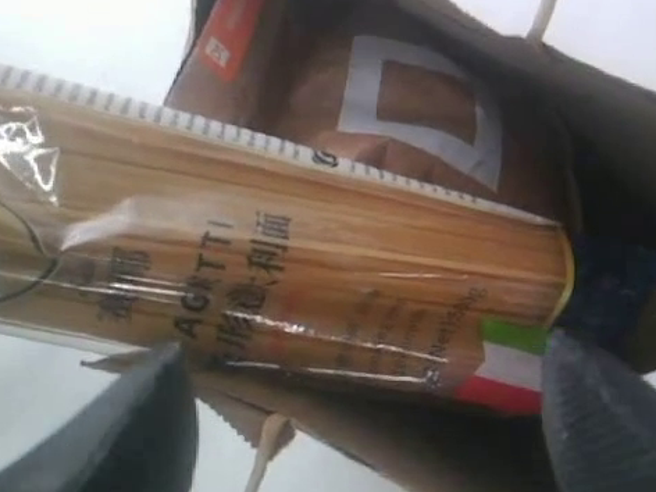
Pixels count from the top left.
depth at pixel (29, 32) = 56 cm
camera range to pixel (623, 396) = 9 cm
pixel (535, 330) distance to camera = 16 cm
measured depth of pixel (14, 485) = 8 cm
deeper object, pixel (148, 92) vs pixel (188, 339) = Pixel (148, 92)
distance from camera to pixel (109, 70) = 54 cm
